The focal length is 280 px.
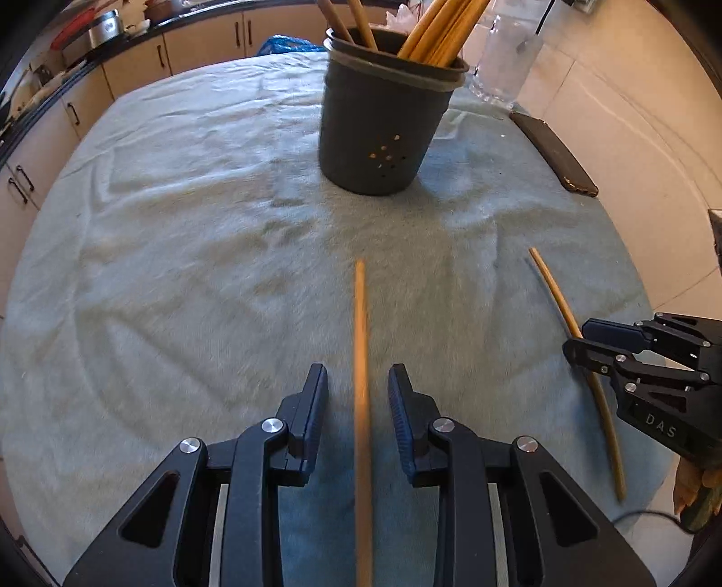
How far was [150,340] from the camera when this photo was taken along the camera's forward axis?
0.12m

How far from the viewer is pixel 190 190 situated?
16.4 centimetres

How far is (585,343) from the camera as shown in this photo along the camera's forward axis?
13.4 centimetres

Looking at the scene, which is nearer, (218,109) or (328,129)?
(328,129)

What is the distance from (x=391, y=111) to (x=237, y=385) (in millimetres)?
158

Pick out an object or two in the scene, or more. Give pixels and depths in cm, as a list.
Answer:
- pale green cloth (181, 271): 13.9 cm
- dark grey holder (384, 118): 12.3 cm

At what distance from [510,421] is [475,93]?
443 mm

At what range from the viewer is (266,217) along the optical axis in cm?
16.1

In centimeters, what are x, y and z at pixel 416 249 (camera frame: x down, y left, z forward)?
(-3.1, -3.5, 16.6)

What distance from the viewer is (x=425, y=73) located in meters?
0.10

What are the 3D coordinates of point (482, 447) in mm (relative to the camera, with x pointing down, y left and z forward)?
(46, -38, 72)

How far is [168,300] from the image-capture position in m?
0.13

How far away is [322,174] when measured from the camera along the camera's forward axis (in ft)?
0.60

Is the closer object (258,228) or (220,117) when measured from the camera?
(258,228)

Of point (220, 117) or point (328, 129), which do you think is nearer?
point (328, 129)

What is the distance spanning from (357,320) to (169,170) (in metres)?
0.20

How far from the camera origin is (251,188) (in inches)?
6.68

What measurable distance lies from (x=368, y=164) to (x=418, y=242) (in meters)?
0.06
